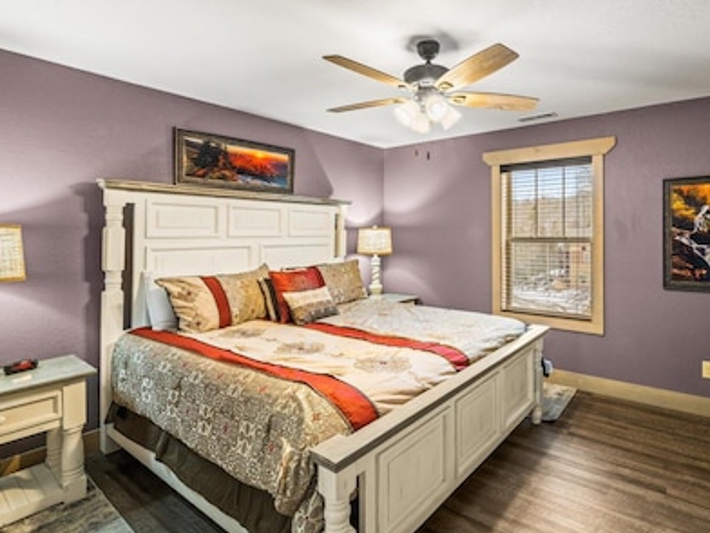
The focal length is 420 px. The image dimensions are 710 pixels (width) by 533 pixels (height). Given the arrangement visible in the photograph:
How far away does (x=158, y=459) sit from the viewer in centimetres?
249

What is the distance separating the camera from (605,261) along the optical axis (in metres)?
3.33

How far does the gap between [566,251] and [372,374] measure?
260 centimetres

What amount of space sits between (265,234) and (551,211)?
2.63m

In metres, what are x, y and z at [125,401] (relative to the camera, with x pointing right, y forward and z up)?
(-1.30, 2.86, -0.78)

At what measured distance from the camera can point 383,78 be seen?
6.65 ft

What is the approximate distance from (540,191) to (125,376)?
3.54 meters

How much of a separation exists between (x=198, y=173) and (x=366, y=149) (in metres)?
1.96

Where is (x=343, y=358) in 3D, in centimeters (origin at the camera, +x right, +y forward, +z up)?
(-2, 223, -46)

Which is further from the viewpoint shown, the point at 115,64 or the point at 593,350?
the point at 593,350

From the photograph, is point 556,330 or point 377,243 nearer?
point 556,330

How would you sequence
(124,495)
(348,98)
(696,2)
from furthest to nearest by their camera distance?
(348,98), (124,495), (696,2)

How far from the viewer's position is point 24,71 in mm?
2782

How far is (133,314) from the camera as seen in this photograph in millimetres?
3158

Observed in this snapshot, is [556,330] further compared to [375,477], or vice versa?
[556,330]

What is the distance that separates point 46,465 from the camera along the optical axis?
9.57ft

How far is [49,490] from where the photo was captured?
262 centimetres

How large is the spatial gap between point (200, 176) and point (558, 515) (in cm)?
329

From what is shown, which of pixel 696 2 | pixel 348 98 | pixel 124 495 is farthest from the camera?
pixel 348 98

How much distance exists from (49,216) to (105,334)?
797 millimetres

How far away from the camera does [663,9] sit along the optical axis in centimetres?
166

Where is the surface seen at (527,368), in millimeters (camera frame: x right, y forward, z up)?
(1257, 2863, -722)

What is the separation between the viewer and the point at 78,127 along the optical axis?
3.00 m
